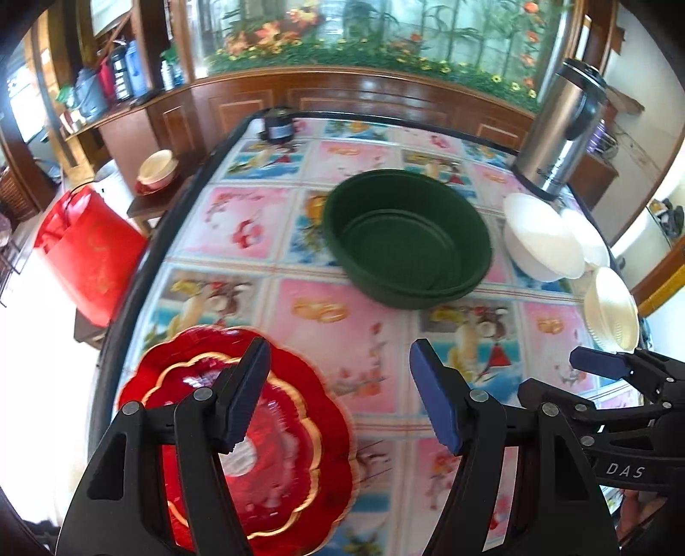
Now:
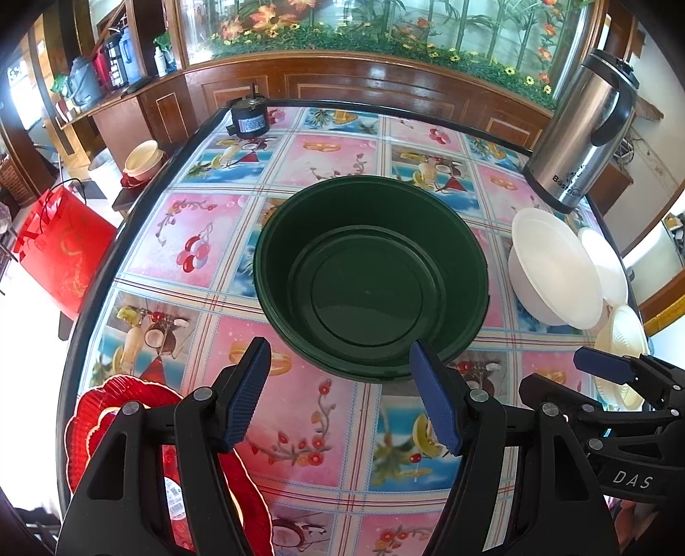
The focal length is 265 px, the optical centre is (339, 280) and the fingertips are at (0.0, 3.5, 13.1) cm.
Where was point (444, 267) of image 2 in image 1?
[456, 237]
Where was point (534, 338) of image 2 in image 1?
[532, 293]
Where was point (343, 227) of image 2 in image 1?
[375, 210]
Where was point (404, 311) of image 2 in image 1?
[429, 270]
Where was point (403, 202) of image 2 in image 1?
[421, 191]
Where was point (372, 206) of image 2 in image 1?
[397, 194]
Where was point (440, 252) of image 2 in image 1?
[452, 226]
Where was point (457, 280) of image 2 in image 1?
[467, 245]
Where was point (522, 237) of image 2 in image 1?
[513, 214]
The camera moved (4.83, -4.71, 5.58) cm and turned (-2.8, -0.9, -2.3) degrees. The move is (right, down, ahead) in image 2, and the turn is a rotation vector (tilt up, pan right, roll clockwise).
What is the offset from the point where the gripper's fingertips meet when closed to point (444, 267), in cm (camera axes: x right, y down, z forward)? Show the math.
In image 1: (456, 237)
Lens distortion: too large to triangulate
Estimated depth ≈ 22.4 cm
Right of the camera ≈ 9.4 cm
Down from the camera ≈ -1.2 cm
Offset = (right, down, depth) - fingertips = (9.4, -1.2, 22.4) - (0.0, 3.5, 13.1) = (9.4, -4.7, 9.3) cm
Would the fingertips close on that exact spot? no
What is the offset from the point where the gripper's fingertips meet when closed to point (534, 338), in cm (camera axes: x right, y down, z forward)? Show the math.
In image 1: (532, 293)
Lens distortion: too large to triangulate
Estimated depth ≈ 21.2 cm
Right of the camera ≈ 20.0 cm
Down from the camera ≈ 6.0 cm
Offset = (right, down, depth) - fingertips = (20.0, 6.0, 21.2) - (0.0, 3.5, 13.1) = (20.0, 2.5, 8.1) cm
Would the fingertips close on that exact spot? no
